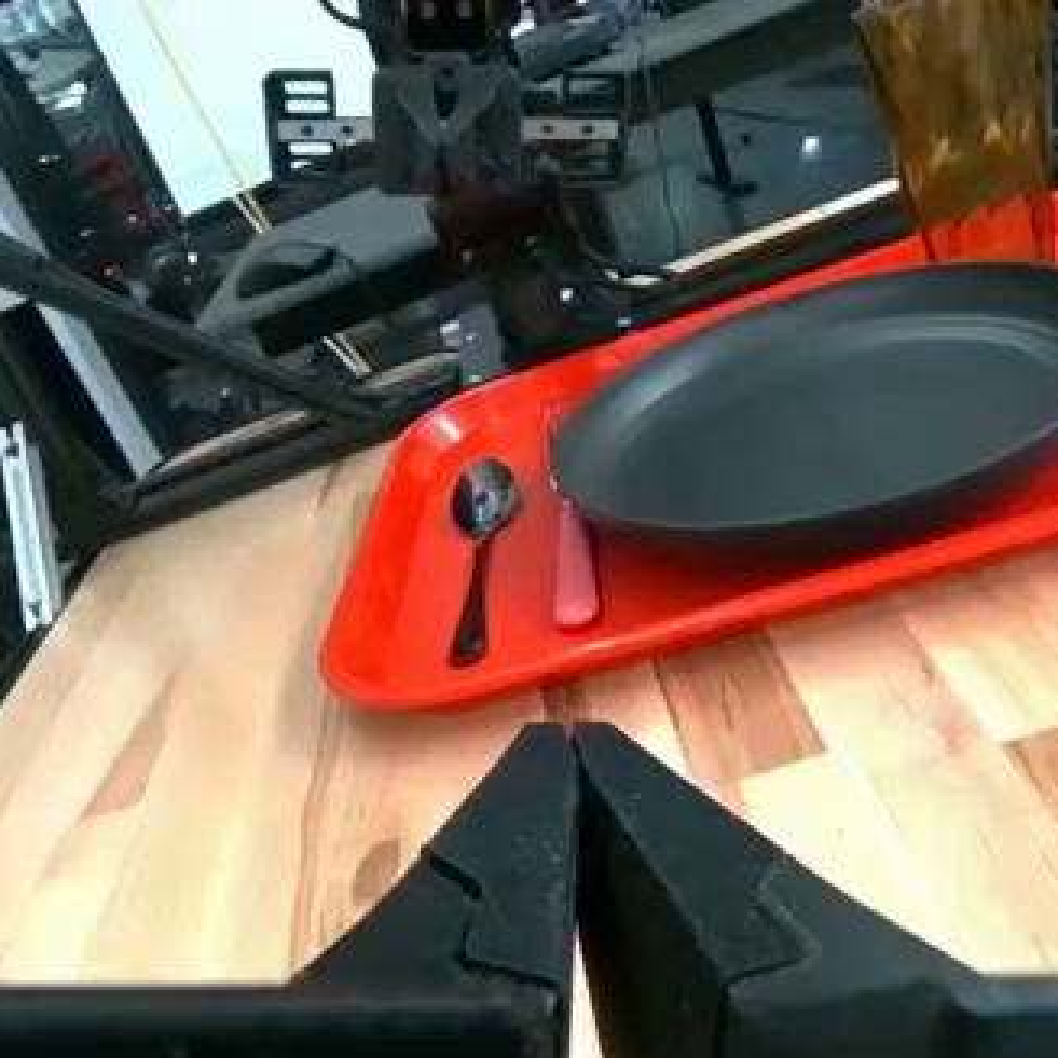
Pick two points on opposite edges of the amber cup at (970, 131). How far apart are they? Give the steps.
Actual size ~ 7.5 cm
Endpoints: (891, 131), (1049, 131)
Size in pixels = 1049 - 891 = 158 px
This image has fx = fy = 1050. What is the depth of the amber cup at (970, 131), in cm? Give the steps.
Depth = focal length * actual size / size in pixels = 1050 * 7.5 / 158 = 49.8 cm
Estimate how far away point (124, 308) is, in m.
0.704
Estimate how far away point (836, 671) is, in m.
0.360
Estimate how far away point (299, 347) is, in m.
1.103
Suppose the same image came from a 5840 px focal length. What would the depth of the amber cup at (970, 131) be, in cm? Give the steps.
Depth = focal length * actual size / size in pixels = 5840 * 7.5 / 158 = 277.2 cm
